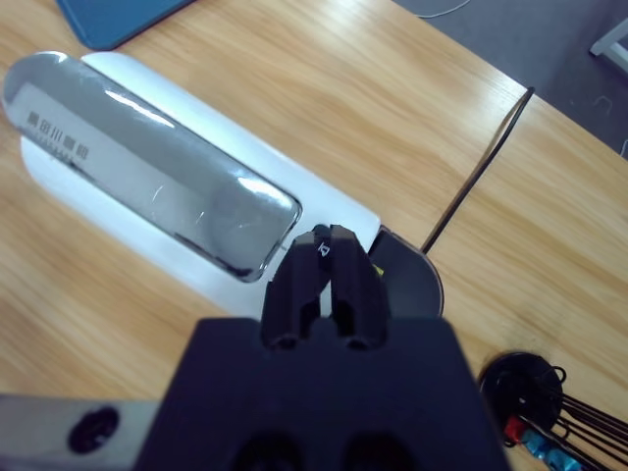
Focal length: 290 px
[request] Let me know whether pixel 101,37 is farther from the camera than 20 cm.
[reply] yes
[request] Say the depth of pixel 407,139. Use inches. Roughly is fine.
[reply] Around 15 in.
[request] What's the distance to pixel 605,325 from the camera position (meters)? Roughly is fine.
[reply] It's 0.37 m away.
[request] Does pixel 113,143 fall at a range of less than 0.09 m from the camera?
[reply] no
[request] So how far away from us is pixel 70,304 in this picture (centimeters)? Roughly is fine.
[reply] About 35 cm from the camera.
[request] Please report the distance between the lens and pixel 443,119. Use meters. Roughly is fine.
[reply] 0.39 m.
